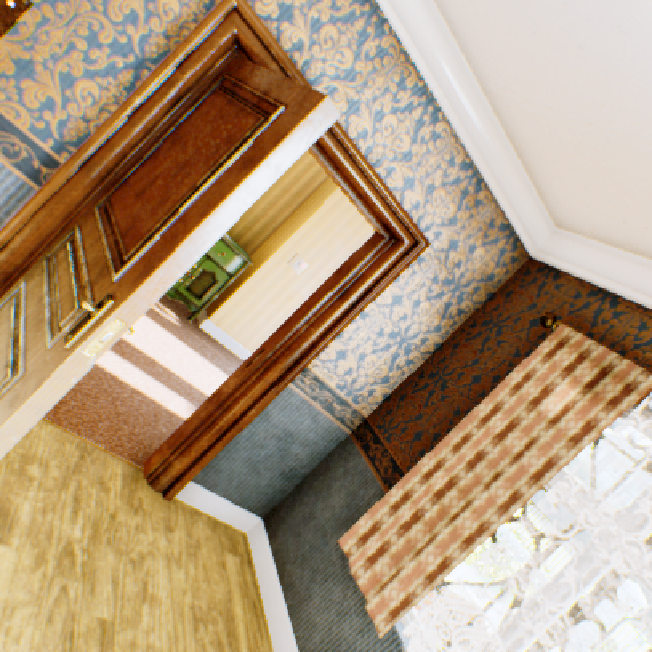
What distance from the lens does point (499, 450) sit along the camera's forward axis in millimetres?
2669

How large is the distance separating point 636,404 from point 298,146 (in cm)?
201

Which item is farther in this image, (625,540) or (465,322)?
(465,322)

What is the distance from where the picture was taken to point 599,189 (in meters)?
2.70

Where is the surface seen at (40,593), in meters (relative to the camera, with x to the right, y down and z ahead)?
(-1.19, 1.15, 2.28)

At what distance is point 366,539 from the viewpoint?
295 cm

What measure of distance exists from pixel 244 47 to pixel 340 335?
5.52ft

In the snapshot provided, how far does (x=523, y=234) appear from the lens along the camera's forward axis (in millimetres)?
3556

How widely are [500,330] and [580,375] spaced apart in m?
0.87

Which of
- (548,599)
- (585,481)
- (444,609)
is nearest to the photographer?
(548,599)

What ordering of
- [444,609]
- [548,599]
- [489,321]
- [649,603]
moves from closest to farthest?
[548,599] < [489,321] < [444,609] < [649,603]

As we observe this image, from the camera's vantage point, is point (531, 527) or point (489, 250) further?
point (489, 250)

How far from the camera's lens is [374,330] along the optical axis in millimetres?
3561

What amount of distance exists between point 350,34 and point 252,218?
527 cm

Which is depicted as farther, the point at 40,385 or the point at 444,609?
the point at 444,609

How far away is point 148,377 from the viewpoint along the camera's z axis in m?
4.93

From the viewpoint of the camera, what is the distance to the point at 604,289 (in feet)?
9.88

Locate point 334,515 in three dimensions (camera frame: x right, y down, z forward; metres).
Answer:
(0.06, 1.29, 3.39)

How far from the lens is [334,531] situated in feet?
10.8

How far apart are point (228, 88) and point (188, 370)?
12.3 ft

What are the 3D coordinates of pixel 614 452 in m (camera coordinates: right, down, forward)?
(40.87, 17.88, 66.09)

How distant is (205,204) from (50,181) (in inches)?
44.0

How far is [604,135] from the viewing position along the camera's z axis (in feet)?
7.68
